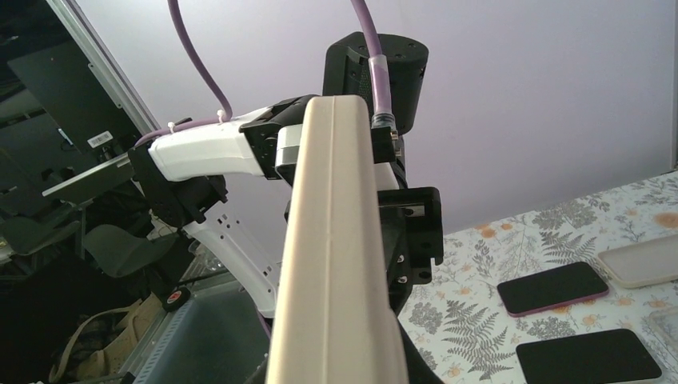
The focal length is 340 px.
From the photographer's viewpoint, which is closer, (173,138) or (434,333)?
(173,138)

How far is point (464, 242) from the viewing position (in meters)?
0.726

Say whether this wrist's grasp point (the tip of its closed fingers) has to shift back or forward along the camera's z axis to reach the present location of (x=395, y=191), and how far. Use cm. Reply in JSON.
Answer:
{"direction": "forward", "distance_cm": 12.3}

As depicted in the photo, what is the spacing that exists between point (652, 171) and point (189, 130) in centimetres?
89.0

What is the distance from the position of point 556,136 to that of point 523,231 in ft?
0.685

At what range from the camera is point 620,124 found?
2.215 feet

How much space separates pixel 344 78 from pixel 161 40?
1.968ft

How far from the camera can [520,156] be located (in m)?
0.726

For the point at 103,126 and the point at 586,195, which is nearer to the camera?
the point at 586,195

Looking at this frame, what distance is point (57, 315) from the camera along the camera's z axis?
120.4 centimetres

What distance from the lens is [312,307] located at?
0.074 m

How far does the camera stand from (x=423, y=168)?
29.93 inches

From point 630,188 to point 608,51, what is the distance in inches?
10.38

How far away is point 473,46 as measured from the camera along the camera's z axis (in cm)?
63.0

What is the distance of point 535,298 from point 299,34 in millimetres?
615

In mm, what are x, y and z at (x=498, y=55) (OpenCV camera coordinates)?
(294, -259, 634)

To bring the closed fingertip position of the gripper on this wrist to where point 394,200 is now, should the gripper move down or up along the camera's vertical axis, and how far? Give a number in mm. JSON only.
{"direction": "up", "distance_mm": 31}

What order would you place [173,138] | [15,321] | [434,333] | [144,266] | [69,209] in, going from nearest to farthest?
[173,138] → [434,333] → [15,321] → [144,266] → [69,209]

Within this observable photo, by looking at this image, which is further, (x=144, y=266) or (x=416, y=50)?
(x=144, y=266)

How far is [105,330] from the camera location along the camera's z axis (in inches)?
48.97

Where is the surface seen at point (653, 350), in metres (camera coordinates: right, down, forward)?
(0.391, 0.194, 0.426)

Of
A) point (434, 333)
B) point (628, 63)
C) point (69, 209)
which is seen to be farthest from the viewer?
point (69, 209)

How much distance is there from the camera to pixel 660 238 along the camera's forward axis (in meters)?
0.546

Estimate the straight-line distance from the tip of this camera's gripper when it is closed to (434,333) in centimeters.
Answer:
53.7

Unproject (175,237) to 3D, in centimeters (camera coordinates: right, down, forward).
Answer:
(-92.7, 23.7, 192.1)

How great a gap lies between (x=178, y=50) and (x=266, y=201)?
372mm

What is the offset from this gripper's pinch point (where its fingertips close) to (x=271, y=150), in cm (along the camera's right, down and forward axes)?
(-6.4, -7.5, 21.5)
